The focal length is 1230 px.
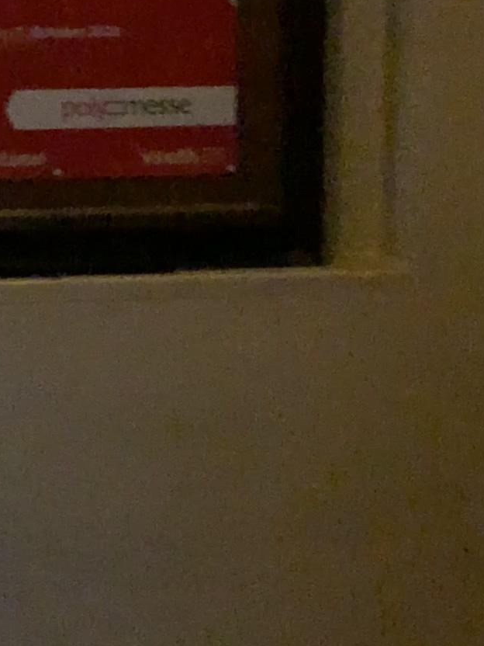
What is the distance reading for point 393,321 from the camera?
6.48 feet

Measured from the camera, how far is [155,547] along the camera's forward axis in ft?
6.53

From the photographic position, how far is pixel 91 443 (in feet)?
6.34

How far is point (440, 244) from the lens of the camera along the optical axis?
6.43 feet

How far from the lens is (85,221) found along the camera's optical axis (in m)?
1.88

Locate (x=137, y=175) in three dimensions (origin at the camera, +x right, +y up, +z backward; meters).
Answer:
(-0.16, 0.23, -1.95)

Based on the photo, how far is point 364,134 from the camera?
6.73ft

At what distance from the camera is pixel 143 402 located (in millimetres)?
1932

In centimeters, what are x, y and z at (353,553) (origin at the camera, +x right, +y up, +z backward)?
(18, -37, -205)

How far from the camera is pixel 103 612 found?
6.57 feet

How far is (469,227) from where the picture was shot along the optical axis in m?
1.96
